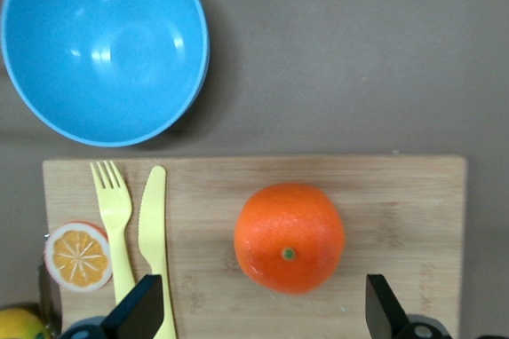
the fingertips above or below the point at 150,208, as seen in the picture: below
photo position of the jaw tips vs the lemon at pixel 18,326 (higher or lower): higher
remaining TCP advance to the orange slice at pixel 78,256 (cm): 10.8
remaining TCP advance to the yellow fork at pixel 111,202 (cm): 10.4
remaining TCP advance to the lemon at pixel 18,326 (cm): 10.1
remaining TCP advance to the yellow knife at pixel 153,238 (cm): 10.5
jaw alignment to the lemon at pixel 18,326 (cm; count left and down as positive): (+20.4, +8.6)
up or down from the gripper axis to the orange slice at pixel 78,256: down
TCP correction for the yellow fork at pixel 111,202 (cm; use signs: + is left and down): (+12.7, -1.4)
